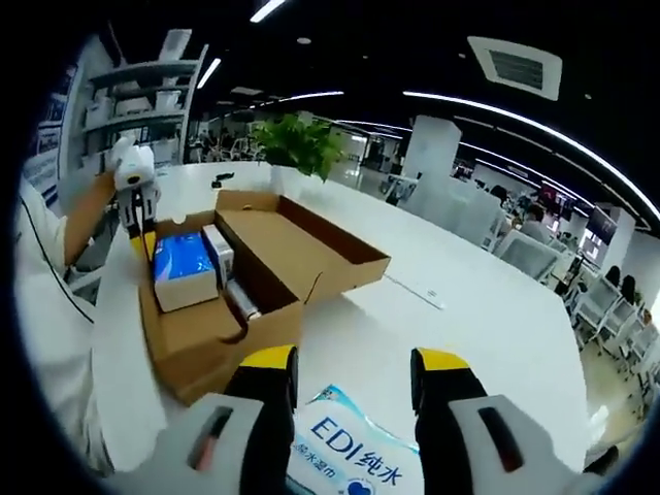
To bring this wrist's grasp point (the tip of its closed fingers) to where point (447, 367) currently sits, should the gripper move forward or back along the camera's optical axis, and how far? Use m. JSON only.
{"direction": "back", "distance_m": 0.047}

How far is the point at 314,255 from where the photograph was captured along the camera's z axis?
1.075ft

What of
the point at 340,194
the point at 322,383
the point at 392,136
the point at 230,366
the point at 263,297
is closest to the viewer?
the point at 230,366

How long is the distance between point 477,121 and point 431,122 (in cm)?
117.4

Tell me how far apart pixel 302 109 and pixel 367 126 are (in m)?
1.775

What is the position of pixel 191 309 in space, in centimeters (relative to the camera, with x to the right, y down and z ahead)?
(-22.6, 8.3, 24.7)

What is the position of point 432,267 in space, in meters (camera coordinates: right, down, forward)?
(0.232, 0.041, 0.562)

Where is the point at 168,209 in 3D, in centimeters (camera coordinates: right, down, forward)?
(-57.3, -13.7, 50.9)

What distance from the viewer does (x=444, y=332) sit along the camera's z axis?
0.336 meters

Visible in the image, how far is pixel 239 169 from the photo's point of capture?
126.4cm

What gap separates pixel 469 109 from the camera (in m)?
3.117

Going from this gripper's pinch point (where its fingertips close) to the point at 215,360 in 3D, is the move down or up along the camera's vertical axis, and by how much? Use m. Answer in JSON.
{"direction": "down", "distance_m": 0.038}

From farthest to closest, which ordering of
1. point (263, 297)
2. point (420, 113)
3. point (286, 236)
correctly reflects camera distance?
point (420, 113)
point (286, 236)
point (263, 297)

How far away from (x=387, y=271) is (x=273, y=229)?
0.263 m

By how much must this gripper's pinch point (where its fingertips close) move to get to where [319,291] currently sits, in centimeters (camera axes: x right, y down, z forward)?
(-4.0, -1.6, 8.6)

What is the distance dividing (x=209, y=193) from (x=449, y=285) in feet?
2.907

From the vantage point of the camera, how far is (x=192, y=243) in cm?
29.6

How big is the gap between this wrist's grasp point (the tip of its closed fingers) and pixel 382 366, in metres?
0.163

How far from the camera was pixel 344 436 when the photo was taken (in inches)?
4.52

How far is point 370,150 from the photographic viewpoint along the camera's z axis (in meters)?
5.195

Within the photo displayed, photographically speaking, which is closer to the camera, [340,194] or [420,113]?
[340,194]

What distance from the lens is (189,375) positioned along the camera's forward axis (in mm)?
127

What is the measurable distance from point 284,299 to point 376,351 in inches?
5.92

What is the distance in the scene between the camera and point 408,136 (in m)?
4.707

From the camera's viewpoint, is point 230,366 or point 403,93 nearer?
point 230,366

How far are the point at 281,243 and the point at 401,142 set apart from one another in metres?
5.489

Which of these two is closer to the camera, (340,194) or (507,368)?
(507,368)
